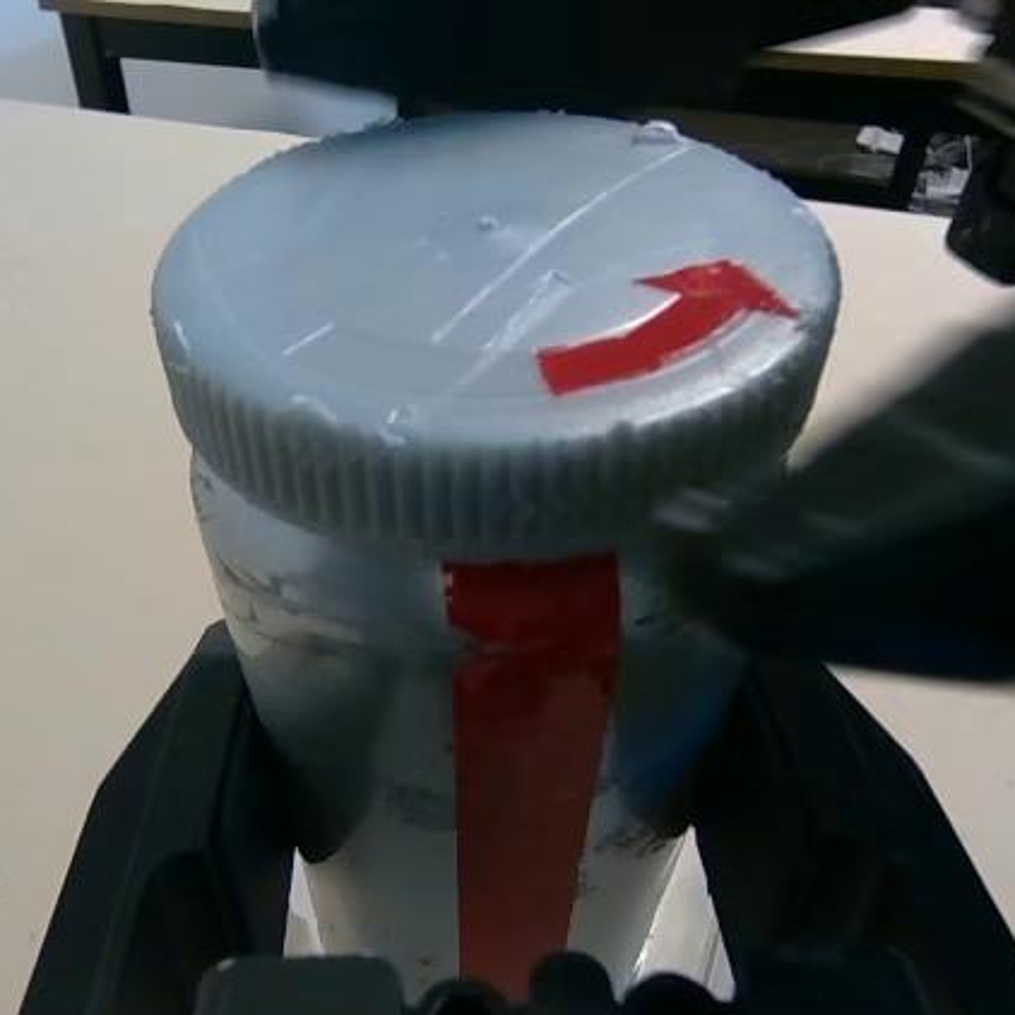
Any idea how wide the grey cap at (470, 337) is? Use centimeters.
About 4.8 cm across.

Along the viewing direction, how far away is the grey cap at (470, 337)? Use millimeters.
I'd say 66 mm.

